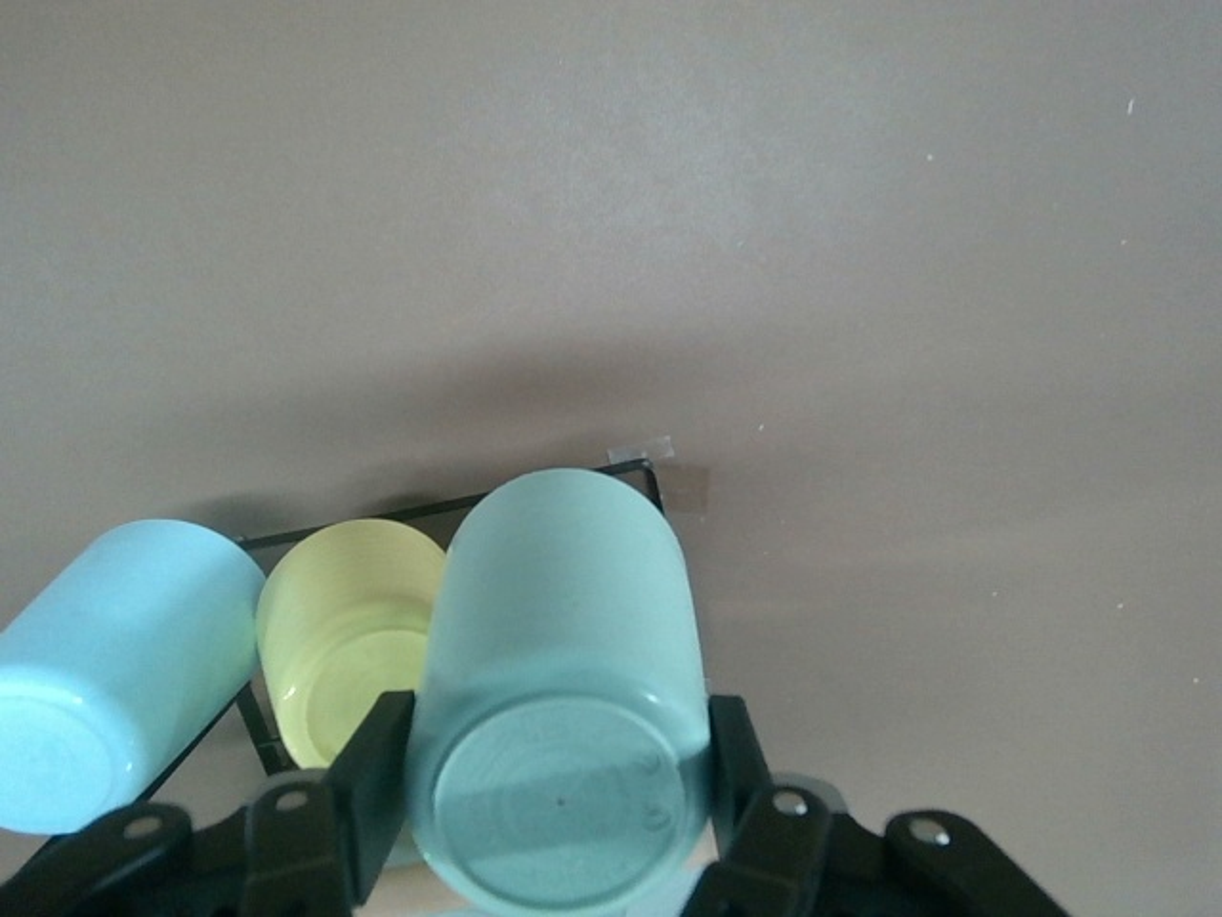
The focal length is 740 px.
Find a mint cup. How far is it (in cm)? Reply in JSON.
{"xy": [554, 717], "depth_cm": 12.5}
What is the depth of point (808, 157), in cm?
31.9
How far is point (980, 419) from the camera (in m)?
0.35
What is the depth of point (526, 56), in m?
0.31
